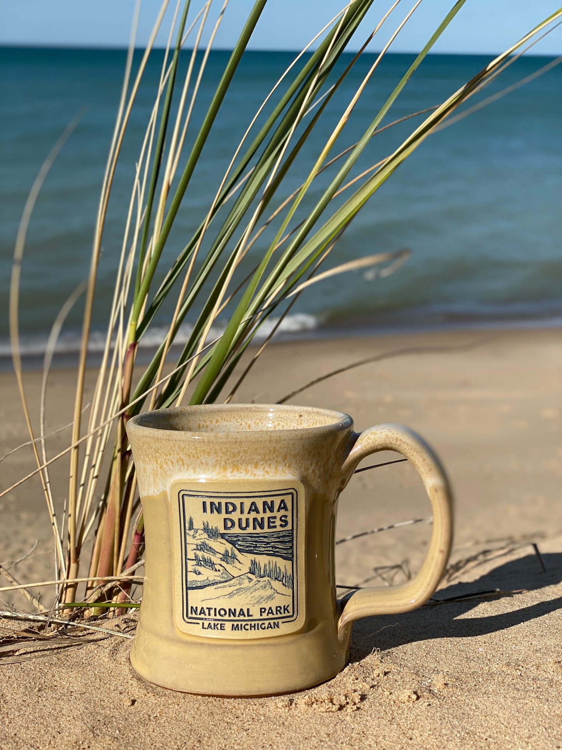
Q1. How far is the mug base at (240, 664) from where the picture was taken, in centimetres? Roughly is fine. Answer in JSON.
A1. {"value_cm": 46}

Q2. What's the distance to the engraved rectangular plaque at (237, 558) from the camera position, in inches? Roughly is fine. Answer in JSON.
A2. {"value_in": 18}

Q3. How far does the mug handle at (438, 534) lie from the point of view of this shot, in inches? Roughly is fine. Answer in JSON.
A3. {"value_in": 18}

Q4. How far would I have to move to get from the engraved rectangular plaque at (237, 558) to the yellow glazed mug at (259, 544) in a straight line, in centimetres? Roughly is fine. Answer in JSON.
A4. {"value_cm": 1}

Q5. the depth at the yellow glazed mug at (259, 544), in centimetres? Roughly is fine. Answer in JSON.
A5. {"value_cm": 46}

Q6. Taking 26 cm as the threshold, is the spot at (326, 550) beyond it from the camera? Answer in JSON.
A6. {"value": true}

